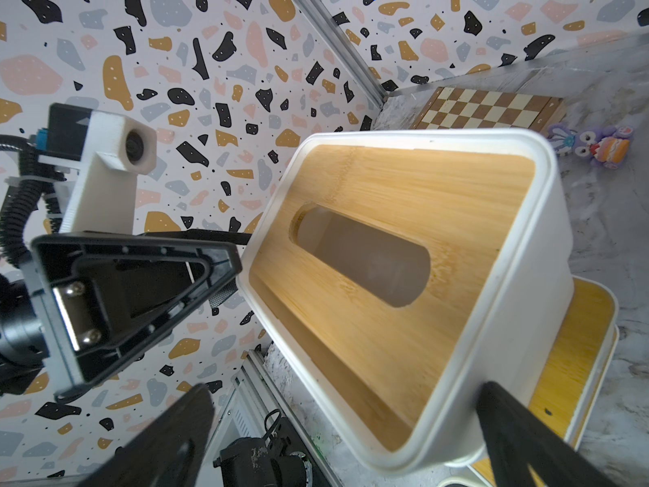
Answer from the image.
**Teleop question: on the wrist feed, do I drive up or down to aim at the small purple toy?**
Up.

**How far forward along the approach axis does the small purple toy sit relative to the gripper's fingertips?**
0.279 m.

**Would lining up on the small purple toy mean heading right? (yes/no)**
Yes.

